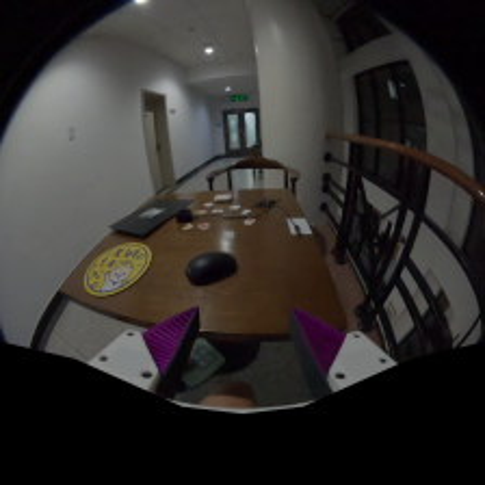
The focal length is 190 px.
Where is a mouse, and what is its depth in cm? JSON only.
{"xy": [211, 267], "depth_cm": 37.2}
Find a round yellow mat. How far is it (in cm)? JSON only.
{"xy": [118, 269], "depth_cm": 40.7}
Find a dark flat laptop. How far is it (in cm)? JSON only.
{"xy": [148, 219], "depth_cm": 63.3}
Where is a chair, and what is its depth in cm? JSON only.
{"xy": [258, 163], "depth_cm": 143.5}
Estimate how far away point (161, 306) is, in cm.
31.7
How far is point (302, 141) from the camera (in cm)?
140.0
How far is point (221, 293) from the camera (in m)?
0.345
